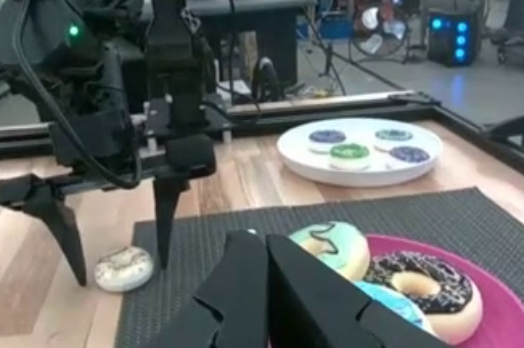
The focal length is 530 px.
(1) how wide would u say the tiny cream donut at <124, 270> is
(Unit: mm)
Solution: Something like 49 mm.
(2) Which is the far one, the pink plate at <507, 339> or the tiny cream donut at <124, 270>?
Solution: The tiny cream donut lies farther out.
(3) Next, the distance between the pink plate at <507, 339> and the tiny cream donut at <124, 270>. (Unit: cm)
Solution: Around 27.3 cm, point to point.
